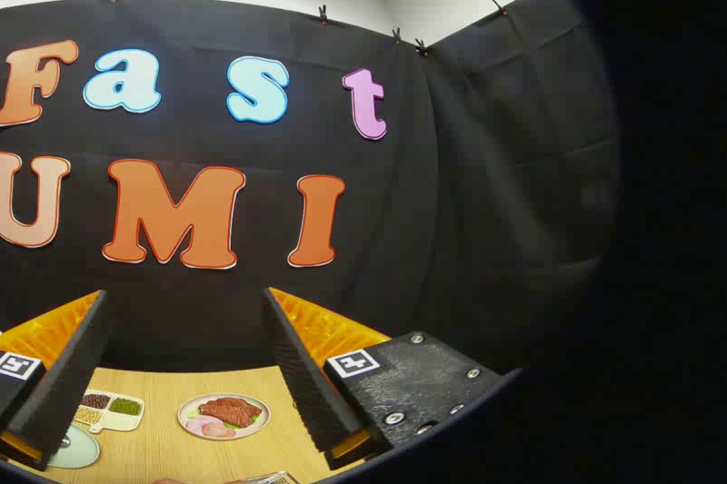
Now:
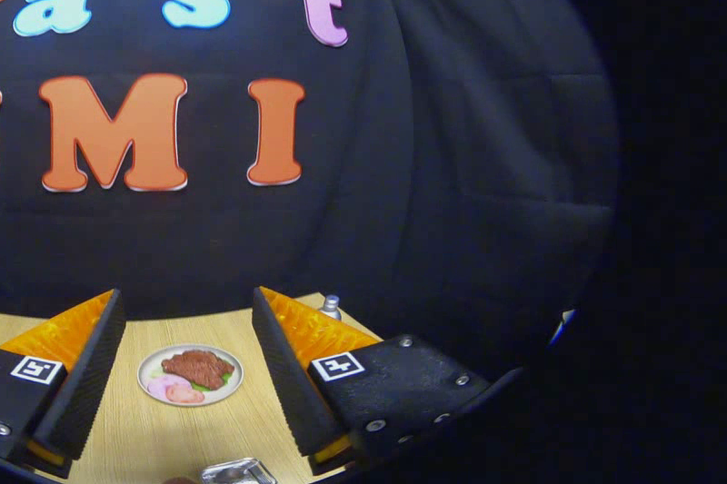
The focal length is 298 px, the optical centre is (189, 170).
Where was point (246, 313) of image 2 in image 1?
[272, 368]
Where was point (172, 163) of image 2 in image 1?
[225, 247]
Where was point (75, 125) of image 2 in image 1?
[141, 206]
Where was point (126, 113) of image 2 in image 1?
[189, 201]
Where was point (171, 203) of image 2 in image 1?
[217, 277]
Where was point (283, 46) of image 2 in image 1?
[330, 141]
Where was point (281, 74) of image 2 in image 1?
[326, 169]
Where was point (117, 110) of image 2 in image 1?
[181, 197]
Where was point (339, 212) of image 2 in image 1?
[364, 289]
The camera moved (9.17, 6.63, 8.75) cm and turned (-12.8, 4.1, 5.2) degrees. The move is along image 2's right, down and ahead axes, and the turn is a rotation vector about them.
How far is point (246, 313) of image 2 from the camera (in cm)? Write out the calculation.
In image 1: (272, 368)
Lens distortion: too large to triangulate
Depth by eye ≈ 68.8 cm
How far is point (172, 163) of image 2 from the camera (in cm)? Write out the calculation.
In image 1: (225, 247)
Lens distortion: too large to triangulate
Depth by eye ≈ 73.0 cm
